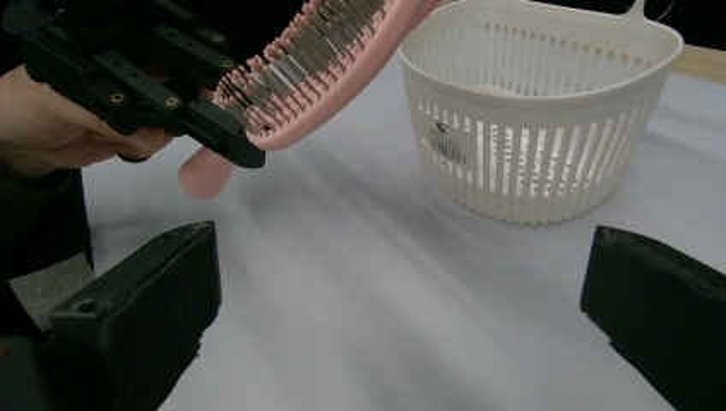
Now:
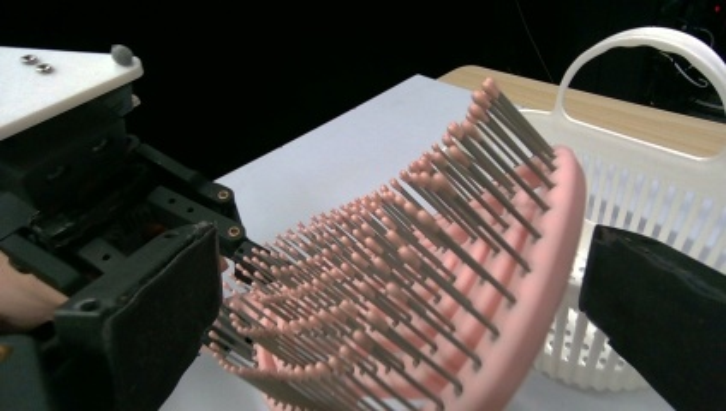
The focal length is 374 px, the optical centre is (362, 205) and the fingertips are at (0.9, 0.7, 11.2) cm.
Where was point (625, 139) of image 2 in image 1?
[559, 9]
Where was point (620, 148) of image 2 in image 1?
[551, 15]
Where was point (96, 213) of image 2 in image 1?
[108, 28]
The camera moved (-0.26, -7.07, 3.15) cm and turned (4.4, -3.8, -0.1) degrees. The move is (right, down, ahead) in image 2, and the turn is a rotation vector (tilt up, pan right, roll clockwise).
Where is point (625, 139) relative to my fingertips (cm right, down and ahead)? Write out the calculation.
Same point in image 1: (559, 9)
Lens distortion: small
With the camera's turn undone = (559, 9) rotated by (-4.4, 3.8, 0.1) degrees = (584, 38)
Parallax in y = 38 - 139 = -101 px
Pixels from centre = 38 - 205 = -167 px
Depth = (focal length × move down - pixels from centre × move ahead) / parallax = (374 × (-7.07) - (-167) × 3.15) / (-101) = (-2644.18 - (-526.05)) / (-101) = -2118.13 / (-101) = 21.0 cm
Right of the camera ≈ 15.0 cm
Down from the camera ≈ -3.7 cm
From the fingertips = (right, down, depth) - fingertips = (15.0, -3.7, 21.0) - (0.9, 0.7, 11.2) = (14.1, -4.4, 9.8) cm
Is that point where the fingertips would close? no
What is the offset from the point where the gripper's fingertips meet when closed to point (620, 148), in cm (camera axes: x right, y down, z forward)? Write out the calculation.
Same point in image 1: (551, 15)
Lens distortion: small
With the camera's turn undone = (551, 15) rotated by (-4.4, 3.8, 0.1) degrees = (576, 44)
Parallax in y = 44 - 148 = -104 px
Pixels from centre = 44 - 205 = -161 px
Depth = (focal length × move down - pixels from centre × move ahead) / parallax = (374 × (-7.07) - (-161) × 3.15) / (-104) = (-2644.18 - (-507.15)) / (-104) = -2137.03 / (-104) = 20.5 cm
Right of the camera ≈ 14.3 cm
Down from the camera ≈ -3.2 cm
From the fingertips = (right, down, depth) - fingertips = (14.3, -3.2, 20.5) - (0.9, 0.7, 11.2) = (13.4, -3.9, 9.3) cm
Is that point where the fingertips would close? no
